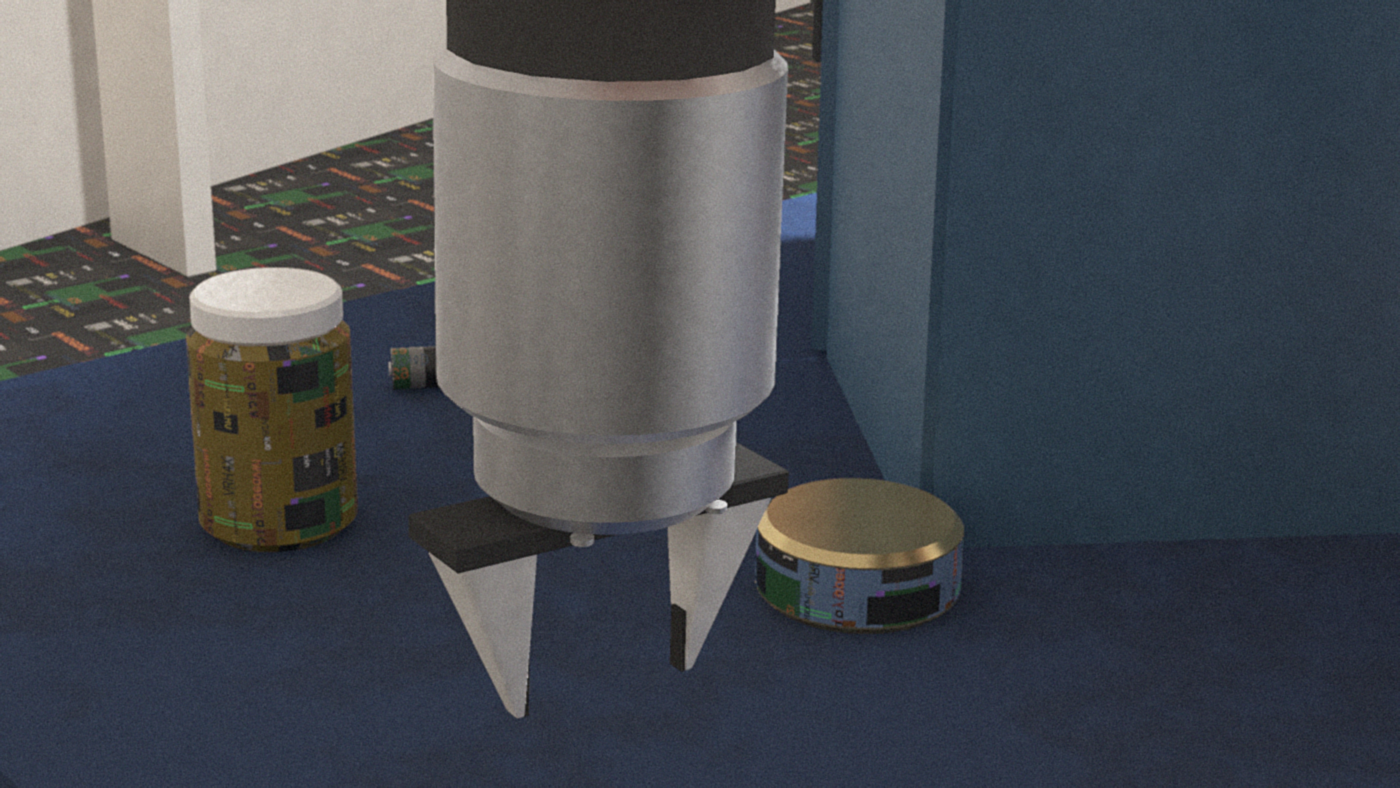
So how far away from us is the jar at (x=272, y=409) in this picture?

943 millimetres

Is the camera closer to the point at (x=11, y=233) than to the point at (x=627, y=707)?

no

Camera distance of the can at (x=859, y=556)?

895 millimetres

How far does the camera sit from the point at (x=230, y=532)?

966 millimetres

